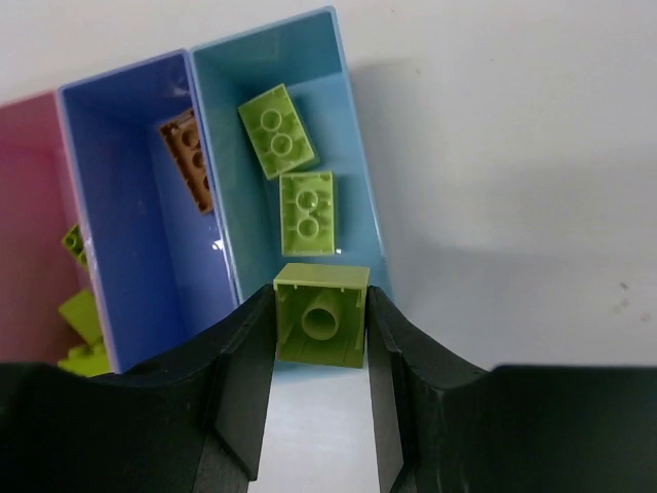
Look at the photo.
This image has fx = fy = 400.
Q: Which sits in front relative to the camera, the light blue bin located at (252, 216) or the yellow-green brick located at (321, 315)?
A: The yellow-green brick is closer.
Q: Estimate how far the dark blue bin located at (123, 236) lies from the orange-brown brick located at (188, 159) in the physical scene.
A: Best guess: 0.062m.
Q: How far from the camera would you say the spot at (433, 278) is?
A: Roughly 0.248m.
Q: Depth estimate for the orange-brown brick located at (188, 159), please.
A: About 0.254m from the camera.
Q: Depth to the dark blue bin located at (123, 236), please.
A: It's about 0.229m away.
Q: How far is the spot at (257, 115) from where the picture was taken?
A: Its depth is about 0.238m.
